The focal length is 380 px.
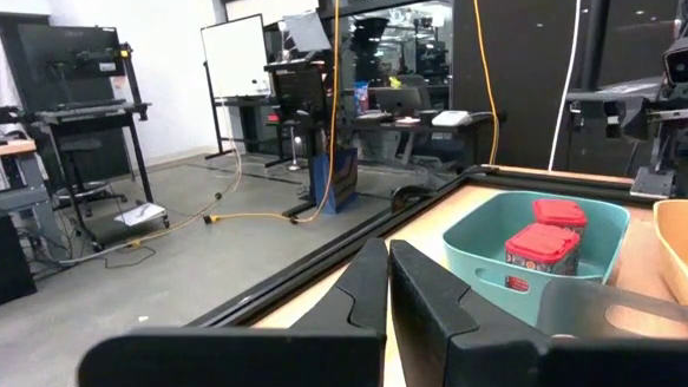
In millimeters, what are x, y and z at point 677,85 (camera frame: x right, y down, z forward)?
(412, -134, 468)

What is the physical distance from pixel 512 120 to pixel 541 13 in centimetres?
71.1

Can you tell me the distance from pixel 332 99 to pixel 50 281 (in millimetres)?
2261

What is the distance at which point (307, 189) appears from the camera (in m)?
3.913

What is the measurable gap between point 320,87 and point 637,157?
1.982 meters

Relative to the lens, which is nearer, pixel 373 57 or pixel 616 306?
pixel 616 306

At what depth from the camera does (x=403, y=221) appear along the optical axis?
2.080 ft

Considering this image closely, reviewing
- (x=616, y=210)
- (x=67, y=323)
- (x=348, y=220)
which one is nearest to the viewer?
(x=616, y=210)

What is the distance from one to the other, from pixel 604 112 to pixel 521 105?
235.5 cm

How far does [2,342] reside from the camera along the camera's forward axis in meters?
1.923

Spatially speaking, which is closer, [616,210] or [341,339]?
[341,339]

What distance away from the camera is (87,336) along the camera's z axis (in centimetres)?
190.2

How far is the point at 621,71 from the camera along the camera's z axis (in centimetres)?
239.3

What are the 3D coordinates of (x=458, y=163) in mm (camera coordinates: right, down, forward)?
(856, -227, 2863)

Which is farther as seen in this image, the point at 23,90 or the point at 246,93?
the point at 246,93

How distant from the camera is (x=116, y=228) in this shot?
314.7 cm

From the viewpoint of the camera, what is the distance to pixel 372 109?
2912 millimetres

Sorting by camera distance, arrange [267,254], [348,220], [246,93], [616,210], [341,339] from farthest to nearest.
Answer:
[246,93], [348,220], [267,254], [616,210], [341,339]

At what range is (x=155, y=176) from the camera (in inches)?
194.14

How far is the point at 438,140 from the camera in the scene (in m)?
3.074

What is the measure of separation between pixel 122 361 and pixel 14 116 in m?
3.691

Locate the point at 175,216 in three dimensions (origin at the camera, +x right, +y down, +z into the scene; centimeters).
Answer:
(-156.7, 21.2, 353.0)

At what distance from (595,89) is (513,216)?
80.8 cm
